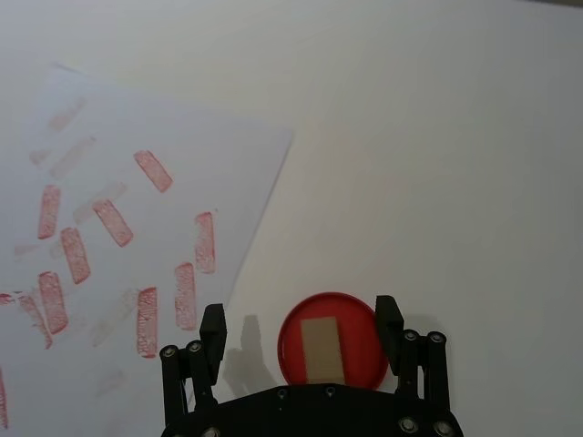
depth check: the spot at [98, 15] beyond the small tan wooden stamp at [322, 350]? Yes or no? Yes.
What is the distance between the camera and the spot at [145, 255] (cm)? 23.8 cm.
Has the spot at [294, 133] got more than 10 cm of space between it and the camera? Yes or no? Yes.
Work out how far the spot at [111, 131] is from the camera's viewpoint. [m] 0.275 m.
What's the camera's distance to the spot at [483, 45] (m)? 0.281 m.
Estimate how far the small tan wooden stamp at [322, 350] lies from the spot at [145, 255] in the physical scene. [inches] 5.1 in.
